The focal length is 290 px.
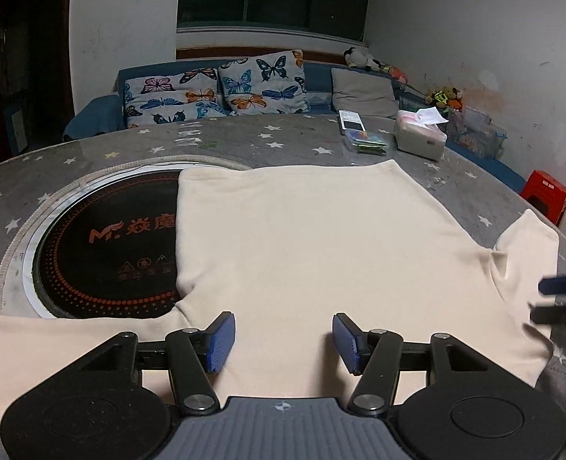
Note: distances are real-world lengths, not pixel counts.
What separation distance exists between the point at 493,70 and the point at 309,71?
58.03 inches

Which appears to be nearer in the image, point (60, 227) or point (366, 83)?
point (60, 227)

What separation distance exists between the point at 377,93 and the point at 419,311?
2.40 m

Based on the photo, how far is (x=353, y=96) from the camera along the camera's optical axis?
6.836 ft

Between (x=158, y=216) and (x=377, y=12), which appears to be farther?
(x=377, y=12)

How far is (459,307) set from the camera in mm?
187

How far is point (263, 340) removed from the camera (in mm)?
160

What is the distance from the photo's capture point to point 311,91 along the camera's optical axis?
6.755ft

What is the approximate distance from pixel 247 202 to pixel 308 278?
11.1 cm

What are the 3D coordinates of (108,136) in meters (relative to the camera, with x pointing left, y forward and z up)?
(0.323, 0.451, 0.179)

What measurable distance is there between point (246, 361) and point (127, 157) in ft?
1.16

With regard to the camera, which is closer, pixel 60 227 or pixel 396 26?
pixel 60 227

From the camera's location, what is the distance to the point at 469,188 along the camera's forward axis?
1.288ft

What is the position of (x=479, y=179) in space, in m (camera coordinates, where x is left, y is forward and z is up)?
(-0.359, 0.439, 0.098)

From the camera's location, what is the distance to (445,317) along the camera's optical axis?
0.18 meters

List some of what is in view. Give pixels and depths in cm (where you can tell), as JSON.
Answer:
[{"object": "black cooktop", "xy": [106, 247], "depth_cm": 22.4}, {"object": "small clear box", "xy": [365, 141]}, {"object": "tissue box", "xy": [419, 137], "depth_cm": 45.6}]

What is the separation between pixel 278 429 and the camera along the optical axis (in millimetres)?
48

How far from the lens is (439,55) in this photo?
195.7cm
